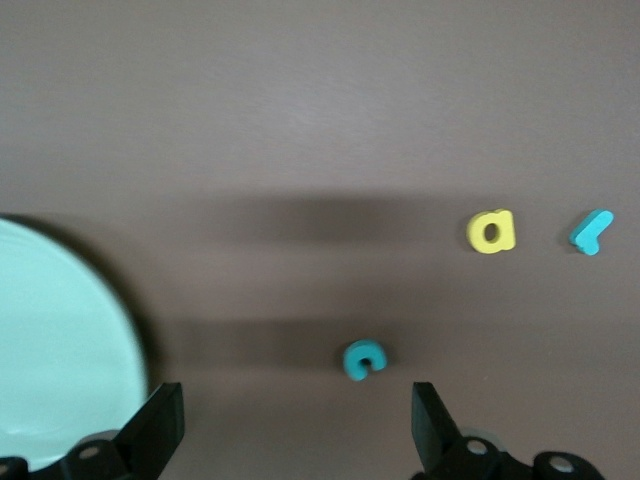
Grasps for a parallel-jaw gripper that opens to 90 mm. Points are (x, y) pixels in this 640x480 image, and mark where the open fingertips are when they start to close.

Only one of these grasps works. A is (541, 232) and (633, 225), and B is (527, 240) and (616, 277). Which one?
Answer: A

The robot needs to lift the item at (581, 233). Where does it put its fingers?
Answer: [[558, 219], [614, 239]]

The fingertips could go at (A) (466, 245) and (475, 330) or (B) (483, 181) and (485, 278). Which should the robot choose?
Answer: B

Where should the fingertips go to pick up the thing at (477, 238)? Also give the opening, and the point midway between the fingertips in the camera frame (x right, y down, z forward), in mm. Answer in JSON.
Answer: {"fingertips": [[449, 236], [526, 225]], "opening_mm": 47, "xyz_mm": [100, -8, 233]}

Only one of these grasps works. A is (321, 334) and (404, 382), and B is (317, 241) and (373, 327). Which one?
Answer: A

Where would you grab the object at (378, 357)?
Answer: [[329, 362], [400, 351]]

